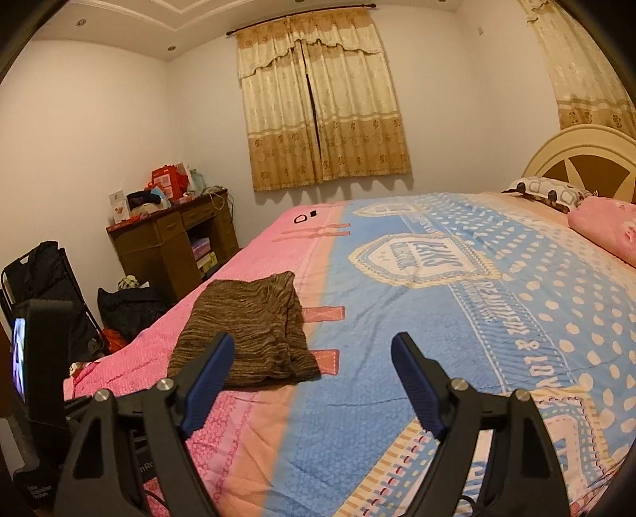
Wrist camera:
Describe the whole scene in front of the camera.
This is a bedroom with white walls and a large bed covered in a pink and blue patterned spread, with a folded brown cloth item lying on it. A wooden desk with assorted things on top stands in the far corner, and cream and gold curtains hang on the walls. Dark gripper jaws with blue pads reach in from the bottom of the view.
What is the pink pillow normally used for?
It is normally used to support a person's head while they rest or sleep.
Give me the range from the camera to the bedspread at (437,318). Report lengths in metres.
0.335
Please compute the straight-line distance between the point at (183,119) and the point at (240,406). Report lengths in metres.
2.849
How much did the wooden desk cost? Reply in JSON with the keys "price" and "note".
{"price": null, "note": "The price of the desk can't be told from the photo."}
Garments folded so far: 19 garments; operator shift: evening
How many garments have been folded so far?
So far, 19 garments have been folded.
